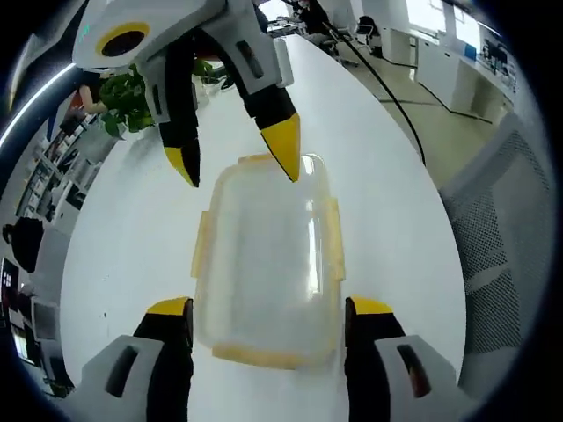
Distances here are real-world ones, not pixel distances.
**How far is the spot at [383, 112] located from the spot at [337, 205]? Roughly is fine.**
234 millimeters.

**For this image, determine the depth of the white table @ [386, 176]. Roughly is fine.**
212 millimeters.

**Estimate the true distance between the white table @ [386, 176] and the spot at [152, 249]. Roughly is fine.**
372 millimeters.

